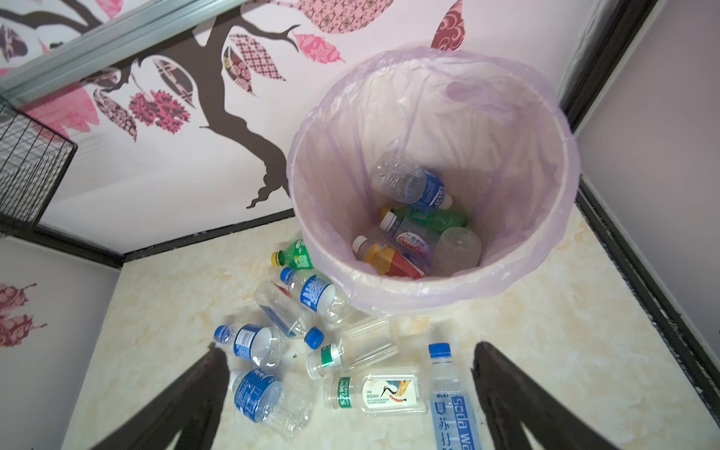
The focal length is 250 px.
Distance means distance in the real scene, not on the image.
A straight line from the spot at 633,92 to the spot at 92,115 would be thirty-four inches long.
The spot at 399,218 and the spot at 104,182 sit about twenty-four inches from each other.
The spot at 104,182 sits twenty-one inches from the camera.
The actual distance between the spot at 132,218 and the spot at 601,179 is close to forty-one inches.
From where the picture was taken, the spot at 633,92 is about sixteen inches away.
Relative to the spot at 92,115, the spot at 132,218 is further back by nine inches.
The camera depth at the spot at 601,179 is nineteen inches.
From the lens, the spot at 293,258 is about twenty inches away.
